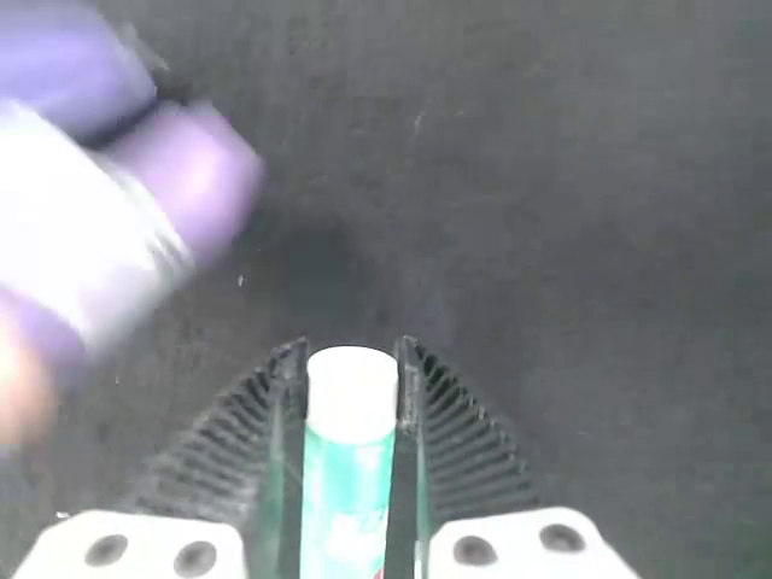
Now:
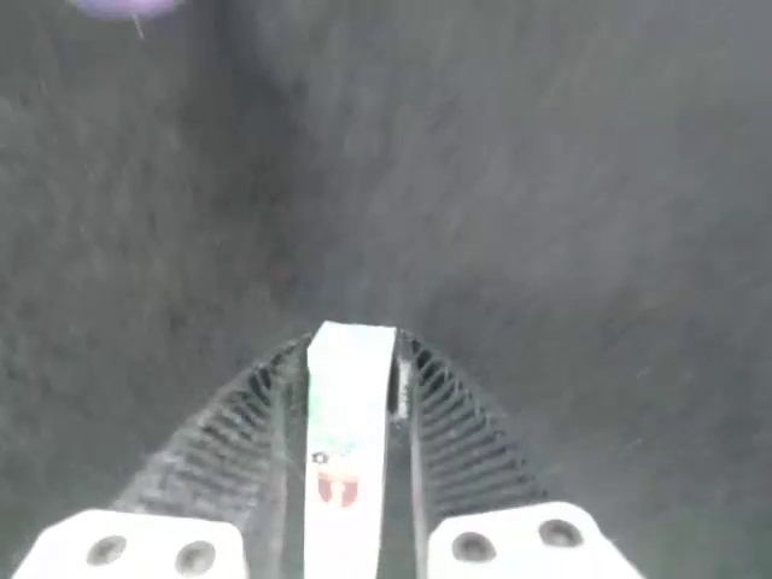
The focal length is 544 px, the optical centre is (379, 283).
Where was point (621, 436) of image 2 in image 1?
[704, 559]
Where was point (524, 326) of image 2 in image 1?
[608, 474]
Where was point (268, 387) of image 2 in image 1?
on the gripper
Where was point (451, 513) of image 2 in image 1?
on the gripper
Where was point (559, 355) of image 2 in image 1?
[643, 496]
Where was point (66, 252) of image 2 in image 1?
hidden
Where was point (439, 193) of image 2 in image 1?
[517, 364]
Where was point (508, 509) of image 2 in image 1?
on the gripper
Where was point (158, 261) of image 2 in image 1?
hidden
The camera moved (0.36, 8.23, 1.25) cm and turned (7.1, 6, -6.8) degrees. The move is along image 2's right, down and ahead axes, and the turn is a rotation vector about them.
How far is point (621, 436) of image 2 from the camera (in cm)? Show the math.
Same point in image 1: (704, 559)
Lens distortion: small
Without the rotation = (704, 559) rotated by (-7.1, -6, 6.8) degrees = (614, 667)
Disparity in y = 667 - 436 = 231 px
Pixels from centre = 667 - 283 = 384 px
Depth = (focal length * move down - pixels from centre * move ahead) / disparity = (544 * 8.23 - 384 * 1.25) / 231 = (4477.12 - 480) / 231 = 3997.12 / 231 = 17.3 cm
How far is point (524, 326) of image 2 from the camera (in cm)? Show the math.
Same point in image 1: (608, 474)
Lens distortion: small
Without the rotation = (608, 474) rotated by (-7.1, -6, 6.8) degrees = (526, 568)
Disparity in y = 568 - 326 = 242 px
Pixels from centre = 568 - 283 = 285 px
Depth = (focal length * move down - pixels from centre * move ahead) / disparity = (544 * 8.23 - 285 * 1.25) / 242 = (4477.12 - 356.25) / 242 = 4120.87 / 242 = 17.0 cm
